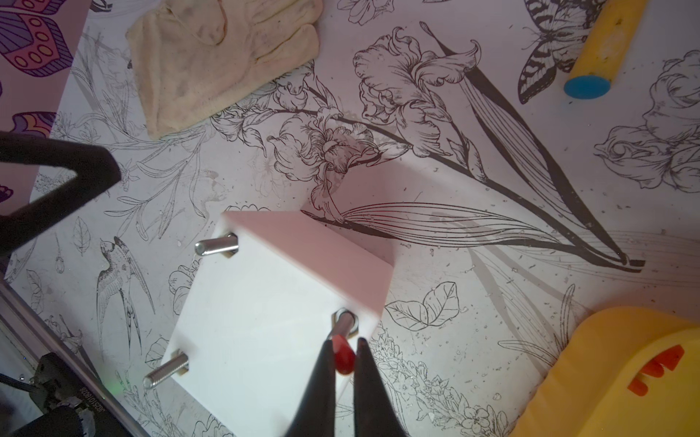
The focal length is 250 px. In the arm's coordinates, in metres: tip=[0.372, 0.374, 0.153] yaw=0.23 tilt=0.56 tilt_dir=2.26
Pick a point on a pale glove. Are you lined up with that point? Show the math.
Pale glove: pixel (210, 49)
Where the gripper would land: (360, 324)
Error right in the picture ≈ -0.190 m
Error up in the picture ≈ 0.224 m
Picture right, in the arm's axes = (cos(yaw), sin(yaw)) = (cos(0.23), sin(0.23)) = (0.974, 0.228)
Picture up, in the arm's axes = (-sin(yaw), cos(yaw)) = (-0.228, 0.974)
Move = error right * picture right + error up * picture up = -0.190 * (0.974, 0.228) + 0.224 * (-0.228, 0.974) = (-0.236, 0.175) m
Target = tip + move = (0.372, 0.374) + (-0.236, 0.175) = (0.136, 0.549) m
Length of the move = sqrt((-0.236)^2 + 0.175^2) = 0.294 m
Lined up (within 0.02 m)? 0.294 >= 0.02, so no
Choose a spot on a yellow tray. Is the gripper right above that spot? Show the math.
Yellow tray: pixel (582, 404)
Where the gripper would land: (360, 324)
Error right in the picture ≈ 0.123 m
Error up in the picture ≈ -0.052 m
Picture right, in the arm's axes = (cos(yaw), sin(yaw)) = (cos(0.23), sin(0.23)) = (0.974, 0.228)
Picture up, in the arm's axes = (-sin(yaw), cos(yaw)) = (-0.228, 0.974)
Move = error right * picture right + error up * picture up = 0.123 * (0.974, 0.228) + (-0.052) * (-0.228, 0.974) = (0.132, -0.023) m
Target = tip + move = (0.372, 0.374) + (0.132, -0.023) = (0.504, 0.351) m
Length of the move = sqrt(0.132^2 + (-0.023)^2) = 0.134 m
Lined up (within 0.02 m)? 0.134 >= 0.02, so no
